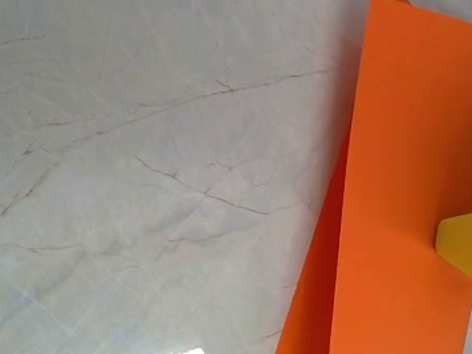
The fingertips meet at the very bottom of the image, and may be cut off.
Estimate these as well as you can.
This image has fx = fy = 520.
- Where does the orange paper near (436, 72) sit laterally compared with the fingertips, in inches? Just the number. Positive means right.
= 3.5
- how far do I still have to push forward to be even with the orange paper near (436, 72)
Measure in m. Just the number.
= 0.157
